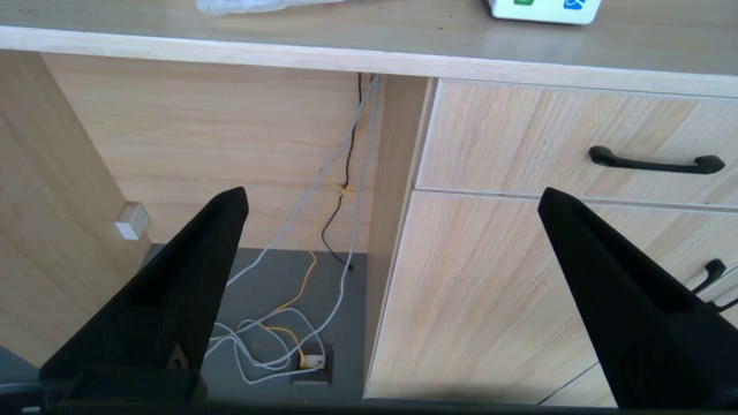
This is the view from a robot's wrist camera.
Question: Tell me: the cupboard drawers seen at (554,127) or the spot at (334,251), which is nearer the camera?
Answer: Pretty sure it's the cupboard drawers seen at (554,127).

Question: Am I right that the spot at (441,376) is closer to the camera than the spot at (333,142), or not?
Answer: Yes.

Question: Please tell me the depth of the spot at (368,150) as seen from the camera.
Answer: It's 1047 millimeters away.

